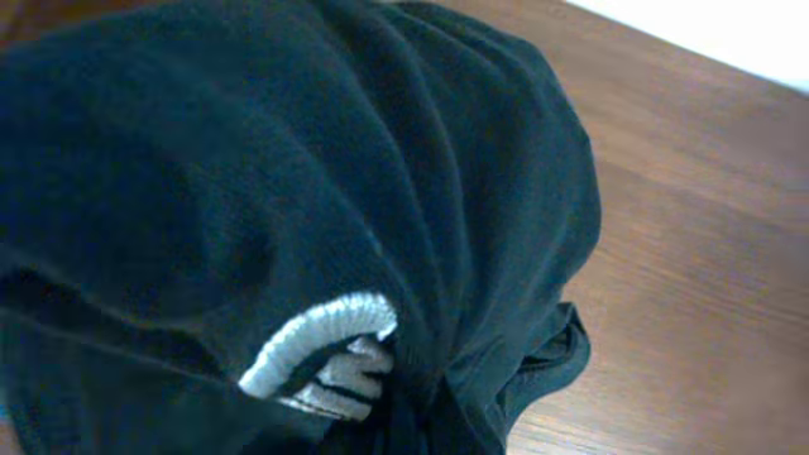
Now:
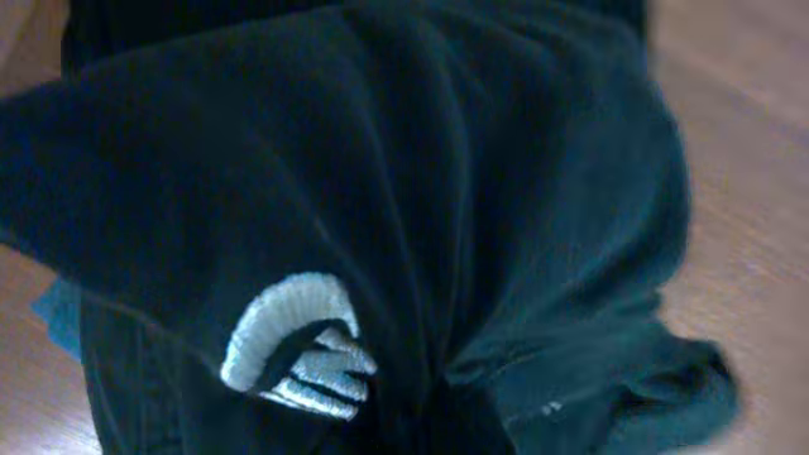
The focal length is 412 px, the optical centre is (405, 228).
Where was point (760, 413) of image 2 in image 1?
[589, 362]
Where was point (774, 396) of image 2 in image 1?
[596, 346]
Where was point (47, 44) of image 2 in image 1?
out of view
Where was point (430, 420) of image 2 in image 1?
on the gripper
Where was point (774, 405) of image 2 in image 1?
[597, 353]
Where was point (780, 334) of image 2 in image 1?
[589, 297]
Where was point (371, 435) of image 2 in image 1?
on the gripper
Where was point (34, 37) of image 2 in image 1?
out of view
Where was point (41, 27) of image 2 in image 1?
out of view
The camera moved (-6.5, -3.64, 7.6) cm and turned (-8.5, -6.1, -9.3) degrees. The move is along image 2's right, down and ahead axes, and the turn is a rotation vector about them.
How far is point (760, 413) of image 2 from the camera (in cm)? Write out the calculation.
Match in image 1: (589, 362)
Lens distortion: small
Without the rotation = (589, 362) rotated by (8.5, 6.1, 9.3) degrees = (615, 334)
Shift in x = 615 − 760 = -145 px
Pixels from centre = 615 − 405 = 210 px
Depth = (focal length × move right − pixels from centre × move ahead) / shift = (412 × (-6.5) − 210 × 7.6) / (-145) = (-2678 − 1596) / (-145) = -4274 / (-145) = 29.5 cm
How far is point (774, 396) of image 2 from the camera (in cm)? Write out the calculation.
Match in image 1: (596, 346)
Lens distortion: small
Without the rotation = (596, 346) rotated by (8.5, 6.1, 9.3) degrees = (626, 320)
Shift in x = 626 − 774 = -148 px
Pixels from centre = 626 − 405 = 221 px
Depth = (focal length × move right − pixels from centre × move ahead) / shift = (412 × (-6.5) − 221 × 7.6) / (-148) = (-2678 − 1679.6) / (-148) = -4357.6 / (-148) = 29.4 cm
